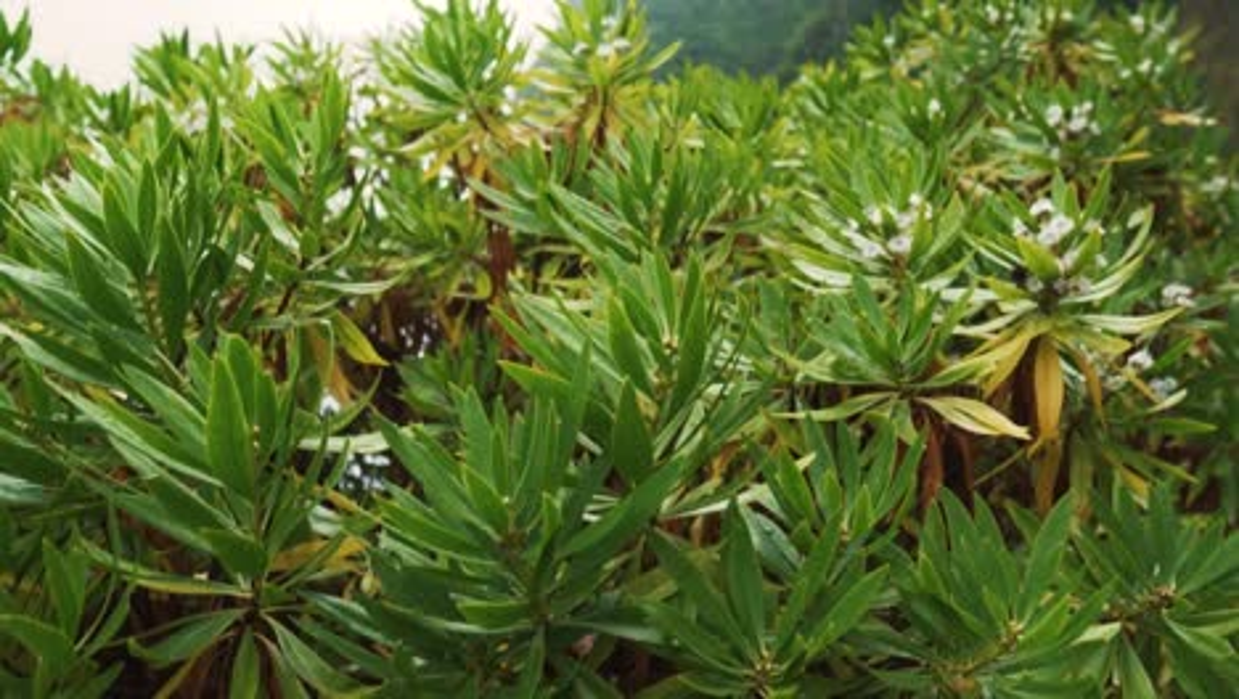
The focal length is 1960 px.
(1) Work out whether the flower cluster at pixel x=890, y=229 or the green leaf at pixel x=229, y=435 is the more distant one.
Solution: the flower cluster
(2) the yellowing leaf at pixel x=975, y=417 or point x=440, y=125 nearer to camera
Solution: the yellowing leaf at pixel x=975, y=417
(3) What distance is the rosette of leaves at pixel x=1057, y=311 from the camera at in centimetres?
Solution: about 148 cm
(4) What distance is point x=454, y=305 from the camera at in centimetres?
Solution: about 191 cm
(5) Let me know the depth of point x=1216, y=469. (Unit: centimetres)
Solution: about 201 cm
